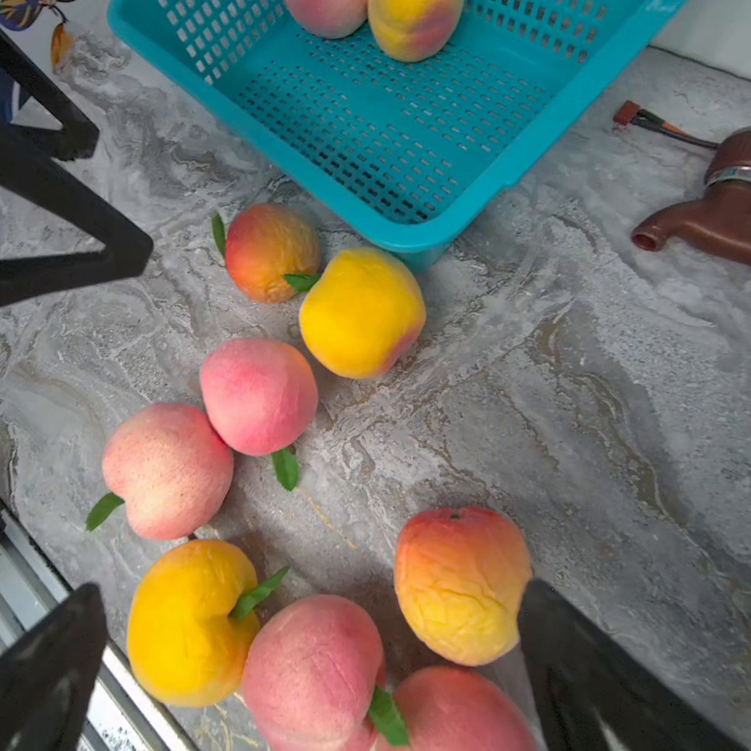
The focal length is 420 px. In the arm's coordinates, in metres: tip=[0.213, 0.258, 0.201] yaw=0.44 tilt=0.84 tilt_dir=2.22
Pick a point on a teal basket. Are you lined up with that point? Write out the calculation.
Teal basket: at (404, 235)
Going straight down, the gripper lands at: (384, 559)
Gap right in the image: about 0.026 m
Gap up in the image: about 0.148 m
Image right, in the arm's axes = (cos(yaw), sin(yaw)) = (cos(0.44), sin(0.44)) = (0.905, 0.426)
Image up, in the arm's axes = (-sin(yaw), cos(yaw)) = (-0.426, 0.905)
Move = gap right * image right + gap up * image up = 0.026 * (0.905, 0.426) + 0.148 * (-0.426, 0.905) = (-0.040, 0.145) m
Goal = tip + move = (0.213, 0.258) + (-0.040, 0.145) = (0.173, 0.403) m
Distance to move = sqrt((-0.040)^2 + 0.145^2) = 0.150 m
Lined up (within 0.02 m)? 0.150 >= 0.02, so no
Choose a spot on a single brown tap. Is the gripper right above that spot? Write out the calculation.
Single brown tap: at (736, 221)
Going straight down, the gripper lands at: (384, 559)
Gap right in the image: about 0.223 m
Gap up in the image: about 0.182 m
Image right, in the arm's axes = (cos(yaw), sin(yaw)) = (cos(0.44), sin(0.44)) = (0.905, 0.426)
Image up, in the arm's axes = (-sin(yaw), cos(yaw)) = (-0.426, 0.905)
Move = gap right * image right + gap up * image up = 0.223 * (0.905, 0.426) + 0.182 * (-0.426, 0.905) = (0.124, 0.260) m
Goal = tip + move = (0.213, 0.258) + (0.124, 0.260) = (0.337, 0.518) m
Distance to move = sqrt(0.124^2 + 0.260^2) = 0.288 m
Lined up (within 0.02 m)? 0.288 >= 0.02, so no
